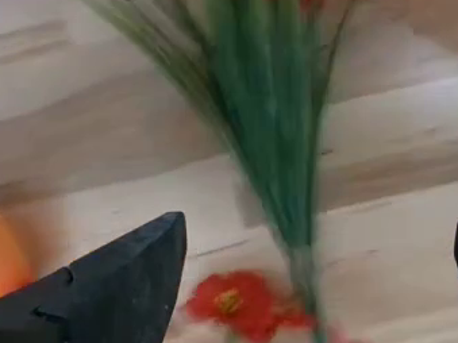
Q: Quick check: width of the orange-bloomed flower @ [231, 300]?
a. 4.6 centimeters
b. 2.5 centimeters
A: b
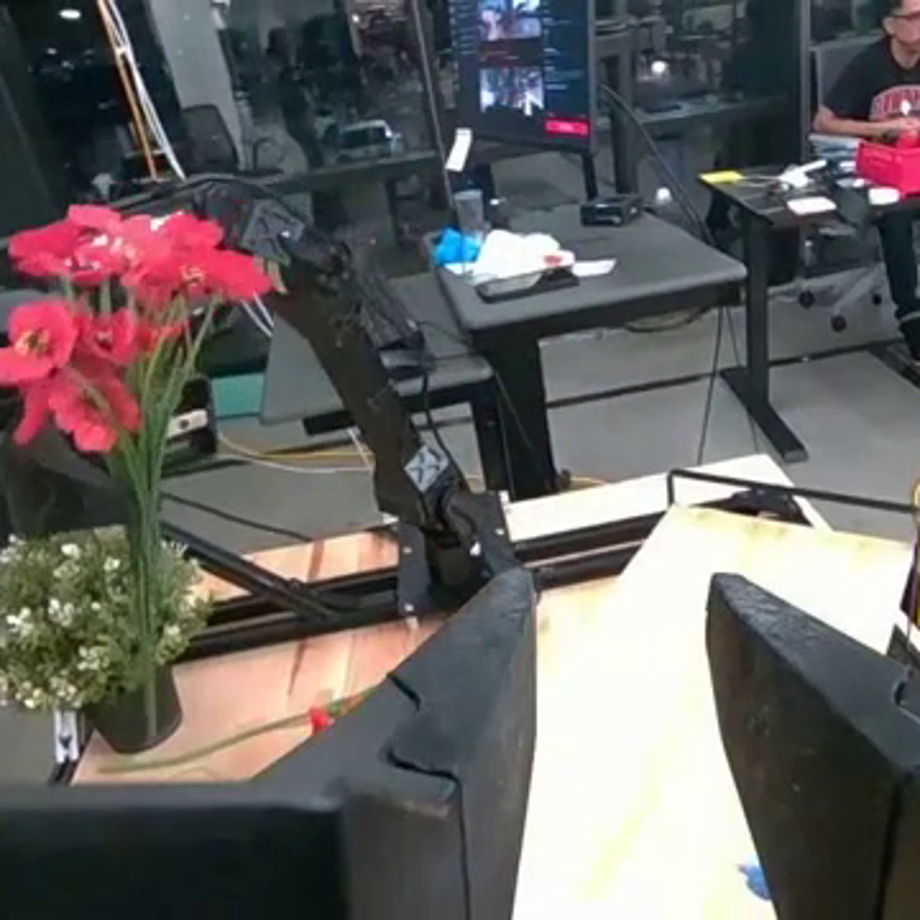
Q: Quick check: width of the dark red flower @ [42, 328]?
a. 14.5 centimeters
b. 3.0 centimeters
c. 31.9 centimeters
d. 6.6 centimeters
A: b
